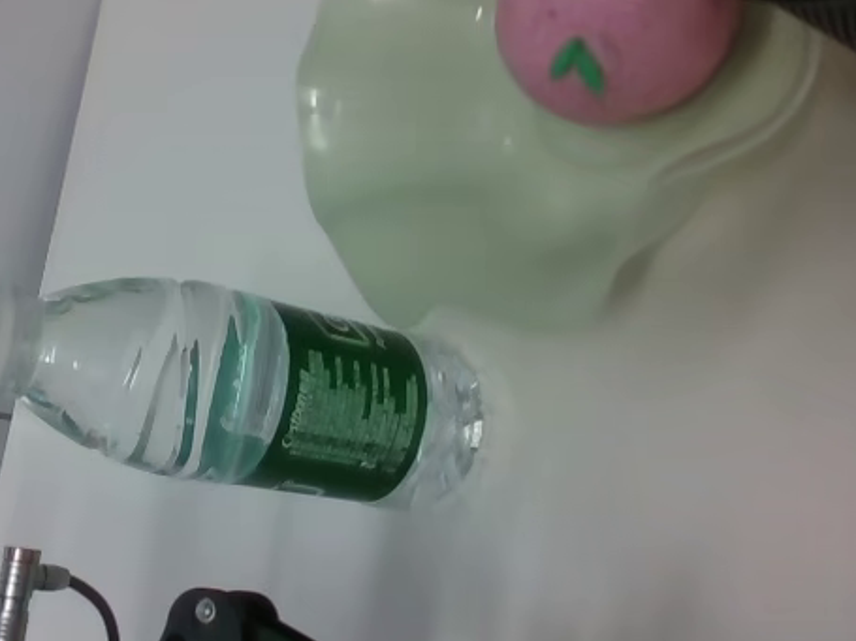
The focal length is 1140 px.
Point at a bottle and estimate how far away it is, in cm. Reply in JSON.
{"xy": [189, 380], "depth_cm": 32.4}
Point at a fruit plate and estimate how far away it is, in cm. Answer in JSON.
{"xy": [458, 196], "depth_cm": 38.3}
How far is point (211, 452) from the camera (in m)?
0.333
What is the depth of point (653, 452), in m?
0.320
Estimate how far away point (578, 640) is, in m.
0.329
